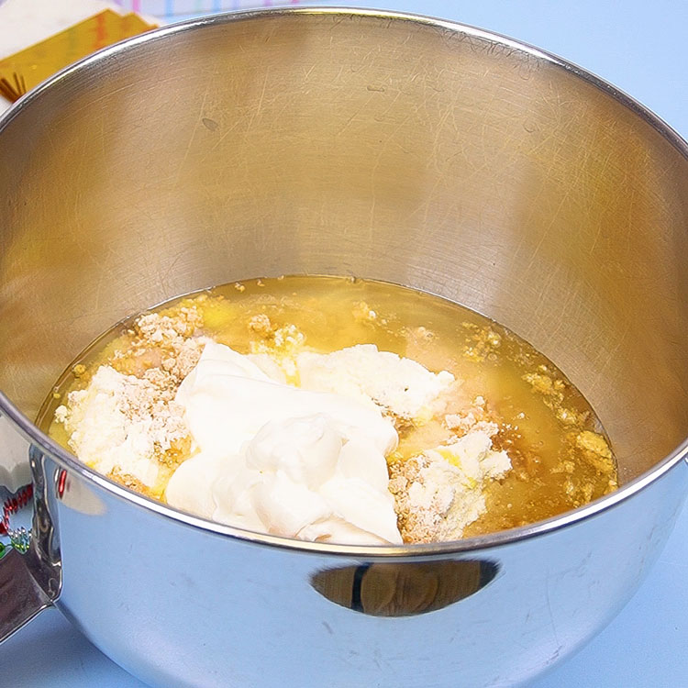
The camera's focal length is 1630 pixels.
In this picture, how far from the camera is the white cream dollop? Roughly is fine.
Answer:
Around 45 cm.
